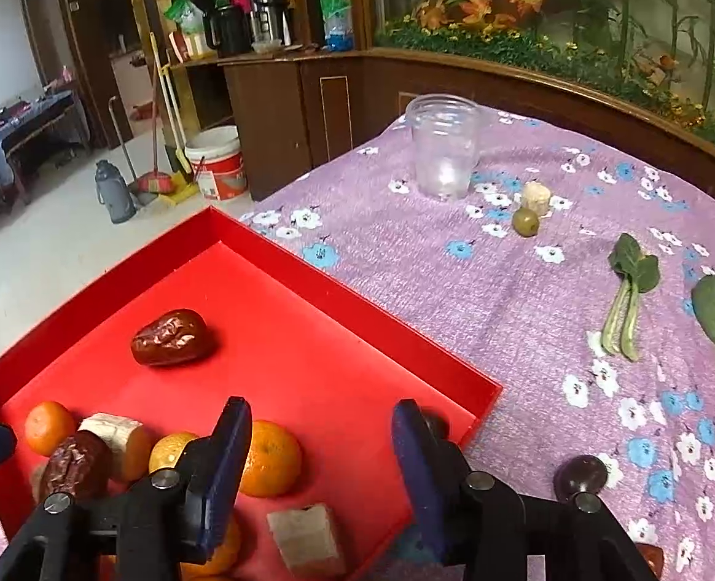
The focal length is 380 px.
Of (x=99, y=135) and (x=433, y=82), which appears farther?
(x=99, y=135)

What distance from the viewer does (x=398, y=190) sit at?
355 mm

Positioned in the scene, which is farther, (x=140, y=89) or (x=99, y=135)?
(x=140, y=89)

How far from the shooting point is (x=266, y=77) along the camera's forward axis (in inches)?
49.96

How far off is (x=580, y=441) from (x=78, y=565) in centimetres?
22.7

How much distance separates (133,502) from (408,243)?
26.5 centimetres

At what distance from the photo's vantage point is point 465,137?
30.6cm

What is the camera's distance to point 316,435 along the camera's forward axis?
182 millimetres

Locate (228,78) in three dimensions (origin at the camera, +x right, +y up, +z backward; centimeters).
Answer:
(-52.8, 92.1, -136.5)

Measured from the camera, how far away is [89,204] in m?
2.03

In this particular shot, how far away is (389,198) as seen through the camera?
0.35m

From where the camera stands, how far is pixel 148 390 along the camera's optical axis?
19.3cm

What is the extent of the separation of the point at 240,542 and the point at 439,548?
0.12 metres

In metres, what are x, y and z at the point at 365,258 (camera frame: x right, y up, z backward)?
(0.006, 0.024, -0.284)

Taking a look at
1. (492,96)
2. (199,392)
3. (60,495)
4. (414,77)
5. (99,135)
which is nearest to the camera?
(60,495)

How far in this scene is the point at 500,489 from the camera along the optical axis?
0.242ft

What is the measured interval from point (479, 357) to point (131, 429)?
0.648 ft
